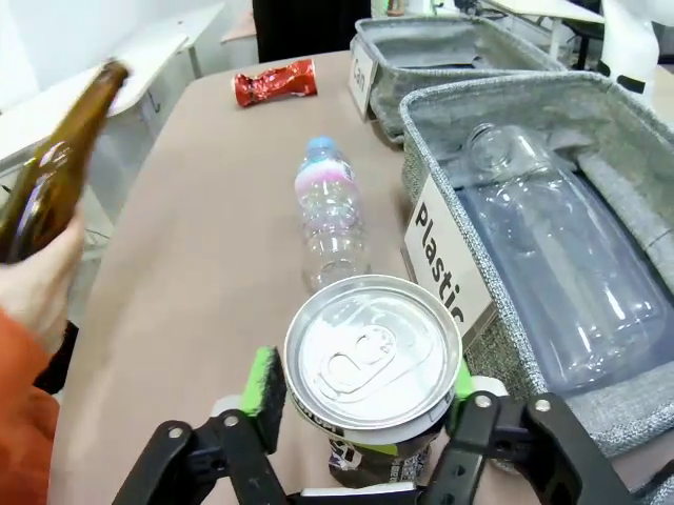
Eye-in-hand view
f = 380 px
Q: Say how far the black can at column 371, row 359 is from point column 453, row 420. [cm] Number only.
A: 3.2
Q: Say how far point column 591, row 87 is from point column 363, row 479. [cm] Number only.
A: 37.5
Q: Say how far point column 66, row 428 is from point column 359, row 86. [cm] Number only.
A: 49.9
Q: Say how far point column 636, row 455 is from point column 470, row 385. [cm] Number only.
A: 18.4
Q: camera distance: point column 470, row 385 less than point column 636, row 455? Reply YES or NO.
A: YES
